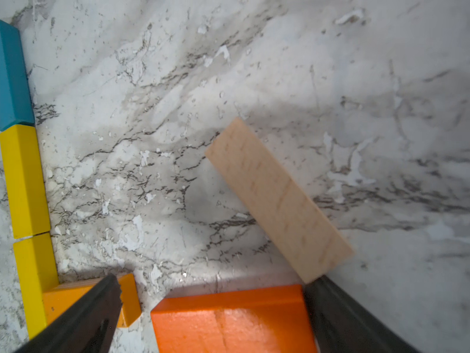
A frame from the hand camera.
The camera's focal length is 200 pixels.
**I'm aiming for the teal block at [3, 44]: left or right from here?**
left

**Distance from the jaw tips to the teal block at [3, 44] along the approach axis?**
5.5 inches

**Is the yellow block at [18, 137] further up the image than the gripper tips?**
yes

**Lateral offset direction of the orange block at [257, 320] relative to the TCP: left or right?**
right

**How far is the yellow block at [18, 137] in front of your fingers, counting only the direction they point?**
4.0 inches

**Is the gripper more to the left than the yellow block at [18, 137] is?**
no

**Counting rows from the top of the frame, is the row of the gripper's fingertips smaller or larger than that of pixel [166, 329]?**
smaller

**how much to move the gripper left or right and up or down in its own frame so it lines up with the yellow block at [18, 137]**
left: 6.5 inches / up: 1.5 inches

